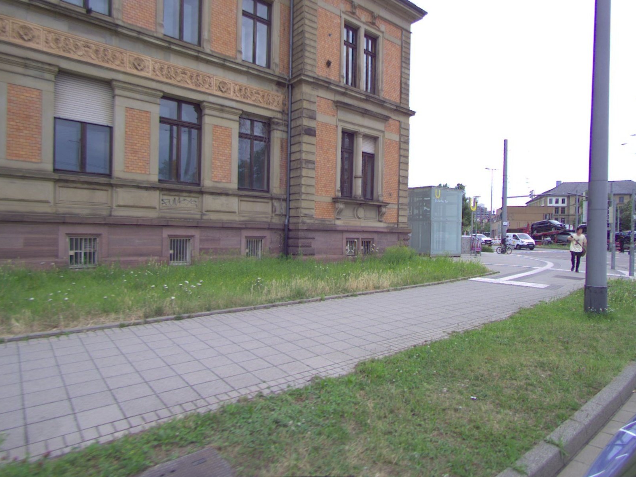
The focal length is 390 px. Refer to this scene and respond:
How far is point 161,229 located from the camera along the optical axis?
38.3 ft

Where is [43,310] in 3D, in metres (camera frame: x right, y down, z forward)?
(-3.98, 1.00, 5.71)

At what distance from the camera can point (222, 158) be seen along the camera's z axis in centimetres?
1291

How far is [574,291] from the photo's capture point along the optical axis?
9374mm

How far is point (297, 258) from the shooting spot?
12.5 m

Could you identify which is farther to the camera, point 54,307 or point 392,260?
point 392,260

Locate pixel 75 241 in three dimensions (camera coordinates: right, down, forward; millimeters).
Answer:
(-6875, 84, 11159)

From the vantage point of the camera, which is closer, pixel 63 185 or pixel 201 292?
pixel 201 292

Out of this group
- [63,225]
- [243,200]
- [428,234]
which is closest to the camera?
[63,225]

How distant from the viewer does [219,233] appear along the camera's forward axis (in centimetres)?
1283

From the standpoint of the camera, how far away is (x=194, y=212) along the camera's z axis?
40.5ft

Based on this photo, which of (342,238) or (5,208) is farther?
(342,238)

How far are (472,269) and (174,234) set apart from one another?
31.0ft

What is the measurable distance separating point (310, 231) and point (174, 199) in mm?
4711

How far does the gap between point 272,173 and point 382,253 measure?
5236 mm

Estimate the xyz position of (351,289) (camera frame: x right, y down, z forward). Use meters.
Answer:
(0.72, 1.06, 8.56)

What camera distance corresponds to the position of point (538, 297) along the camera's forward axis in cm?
868

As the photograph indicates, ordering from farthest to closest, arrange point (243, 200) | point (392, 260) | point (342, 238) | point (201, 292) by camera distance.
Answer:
point (342, 238), point (243, 200), point (392, 260), point (201, 292)

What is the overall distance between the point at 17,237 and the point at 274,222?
7.34 metres

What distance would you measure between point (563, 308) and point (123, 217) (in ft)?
35.1

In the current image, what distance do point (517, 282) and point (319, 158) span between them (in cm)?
761

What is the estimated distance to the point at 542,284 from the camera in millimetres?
10866

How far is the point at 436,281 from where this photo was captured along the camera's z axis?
1062 cm
